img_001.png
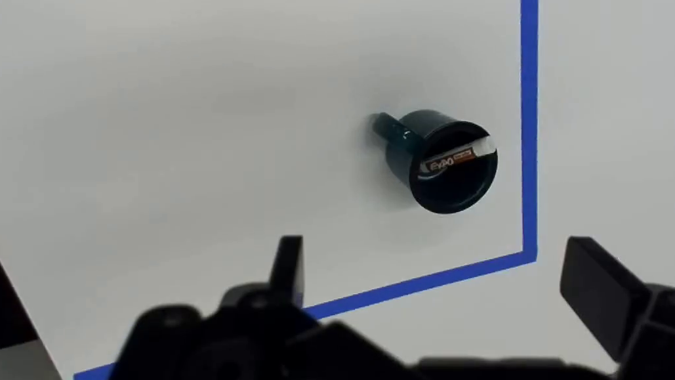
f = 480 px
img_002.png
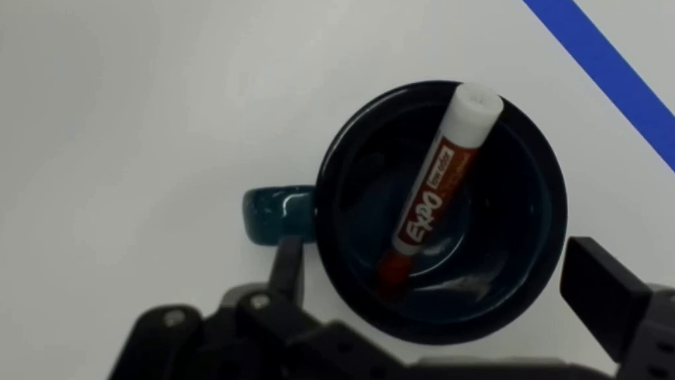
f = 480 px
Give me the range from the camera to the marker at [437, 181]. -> about 184 mm
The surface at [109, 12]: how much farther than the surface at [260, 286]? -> about 144 mm
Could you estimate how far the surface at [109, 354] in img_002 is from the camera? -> about 268 mm
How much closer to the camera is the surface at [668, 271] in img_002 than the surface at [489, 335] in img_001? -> 452 mm
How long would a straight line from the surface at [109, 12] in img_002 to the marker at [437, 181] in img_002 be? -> about 205 mm
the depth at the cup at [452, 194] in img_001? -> about 536 mm
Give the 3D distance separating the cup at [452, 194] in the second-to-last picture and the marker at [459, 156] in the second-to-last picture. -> about 48 mm
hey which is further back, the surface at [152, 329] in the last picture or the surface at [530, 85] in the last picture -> the surface at [530, 85] in the last picture
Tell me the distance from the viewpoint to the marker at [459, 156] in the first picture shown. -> about 514 mm
